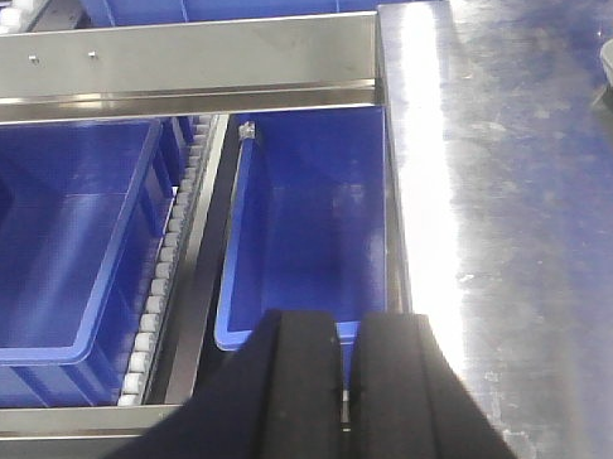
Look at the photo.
the spot at 228,305 depth (from camera) - 78.3 cm
Euclidean distance the spot at 189,88 to the spot at 347,90 - 14.7 cm
larger camera distance the spot at 550,244 or the spot at 198,87 - the spot at 198,87
the spot at 347,90 depth (from camera) - 58.5 cm
